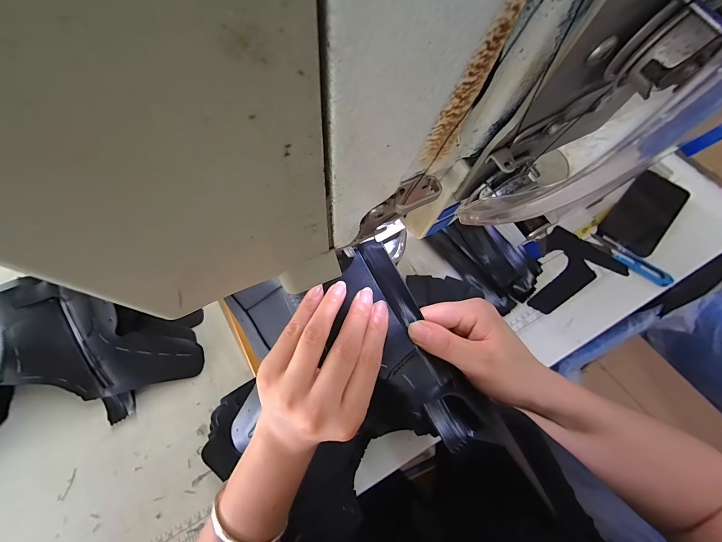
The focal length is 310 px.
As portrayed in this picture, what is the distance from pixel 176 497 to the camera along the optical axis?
33.9 centimetres

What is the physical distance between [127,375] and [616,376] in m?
0.915

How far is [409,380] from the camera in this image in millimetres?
222

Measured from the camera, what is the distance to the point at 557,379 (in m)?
0.247

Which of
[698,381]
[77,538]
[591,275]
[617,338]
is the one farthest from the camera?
[698,381]

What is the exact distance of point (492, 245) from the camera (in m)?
0.427

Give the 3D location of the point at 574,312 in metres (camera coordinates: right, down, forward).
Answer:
(0.289, 0.056, 0.421)

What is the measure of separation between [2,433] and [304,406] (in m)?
0.433

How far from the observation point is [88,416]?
1.210ft

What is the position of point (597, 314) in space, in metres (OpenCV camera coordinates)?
(0.322, 0.059, 0.423)

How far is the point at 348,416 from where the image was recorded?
7.79 inches

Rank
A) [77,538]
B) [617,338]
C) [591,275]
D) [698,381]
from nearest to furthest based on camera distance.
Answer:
[77,538]
[591,275]
[617,338]
[698,381]

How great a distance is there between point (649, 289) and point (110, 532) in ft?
2.347

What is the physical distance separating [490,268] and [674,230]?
296 millimetres

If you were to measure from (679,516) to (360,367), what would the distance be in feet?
1.013

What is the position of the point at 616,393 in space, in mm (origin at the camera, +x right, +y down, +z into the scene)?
(564, 269, 686)

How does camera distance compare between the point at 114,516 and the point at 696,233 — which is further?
the point at 696,233

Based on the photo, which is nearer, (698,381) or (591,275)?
(591,275)

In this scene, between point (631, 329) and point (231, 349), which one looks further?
point (631, 329)

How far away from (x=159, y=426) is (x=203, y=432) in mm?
53

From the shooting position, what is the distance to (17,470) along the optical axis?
34.7cm

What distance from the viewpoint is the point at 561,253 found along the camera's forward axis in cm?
45.5

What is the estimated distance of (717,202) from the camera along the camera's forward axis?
484 mm
